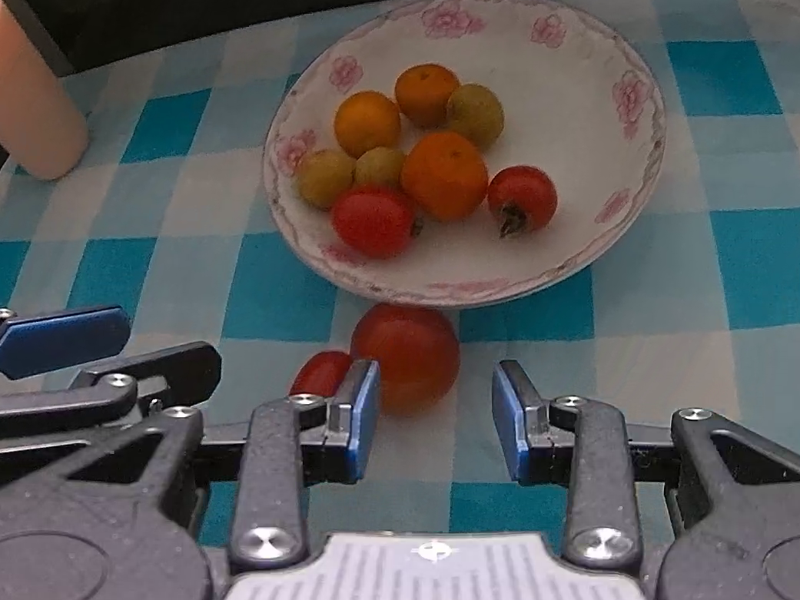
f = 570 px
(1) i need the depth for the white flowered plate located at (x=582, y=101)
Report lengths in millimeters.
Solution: Looks like 268 mm.
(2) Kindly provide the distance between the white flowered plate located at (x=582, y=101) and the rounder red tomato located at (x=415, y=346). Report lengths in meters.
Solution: approx 0.15 m
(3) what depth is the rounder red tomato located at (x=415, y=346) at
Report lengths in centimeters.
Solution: It's 20 cm away.
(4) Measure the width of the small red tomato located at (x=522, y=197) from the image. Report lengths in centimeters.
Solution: roughly 3 cm
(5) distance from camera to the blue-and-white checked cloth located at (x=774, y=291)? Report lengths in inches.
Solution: Approximately 8 in.
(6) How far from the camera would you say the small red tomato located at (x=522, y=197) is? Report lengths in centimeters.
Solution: Roughly 22 cm.
